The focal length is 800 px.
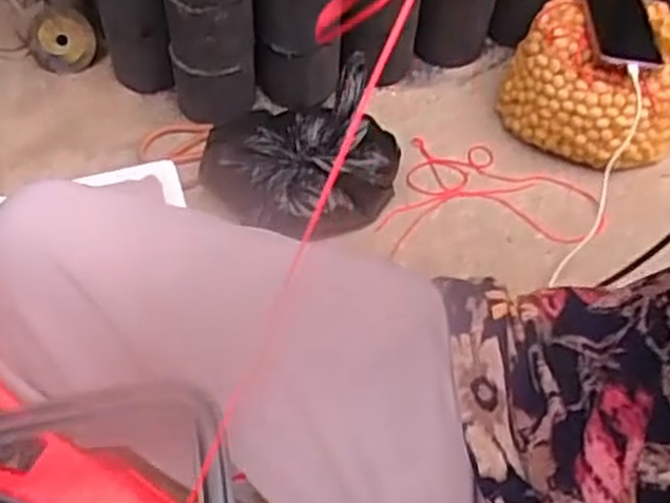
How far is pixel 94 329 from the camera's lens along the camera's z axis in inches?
15.72

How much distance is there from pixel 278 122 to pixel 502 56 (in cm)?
36.3

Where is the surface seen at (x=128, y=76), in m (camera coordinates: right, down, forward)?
(-0.284, -0.240, 1.058)

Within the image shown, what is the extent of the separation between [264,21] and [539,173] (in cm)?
38.7

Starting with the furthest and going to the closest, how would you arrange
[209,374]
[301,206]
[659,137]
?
[659,137] → [301,206] → [209,374]

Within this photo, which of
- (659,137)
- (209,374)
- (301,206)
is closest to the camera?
(209,374)

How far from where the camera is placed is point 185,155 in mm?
1000

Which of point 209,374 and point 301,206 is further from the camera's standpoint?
point 301,206

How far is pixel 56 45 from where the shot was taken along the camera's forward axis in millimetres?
1071

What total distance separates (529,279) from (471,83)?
0.311 m

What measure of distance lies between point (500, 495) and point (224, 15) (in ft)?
2.073

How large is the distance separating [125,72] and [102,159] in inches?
5.28

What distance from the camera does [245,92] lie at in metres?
0.985

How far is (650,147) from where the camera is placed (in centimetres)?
97.6

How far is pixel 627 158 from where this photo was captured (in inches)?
38.15

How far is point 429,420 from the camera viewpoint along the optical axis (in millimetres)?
419

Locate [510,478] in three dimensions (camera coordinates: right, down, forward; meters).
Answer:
(0.080, 0.105, 0.385)

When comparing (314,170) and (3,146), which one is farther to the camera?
(3,146)

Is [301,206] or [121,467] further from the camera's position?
[301,206]

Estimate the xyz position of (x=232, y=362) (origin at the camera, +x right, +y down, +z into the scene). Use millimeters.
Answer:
(-53, 56, 409)

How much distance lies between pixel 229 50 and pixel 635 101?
0.473 metres

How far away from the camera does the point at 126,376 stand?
15.70 inches

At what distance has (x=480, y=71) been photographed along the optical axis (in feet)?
3.608
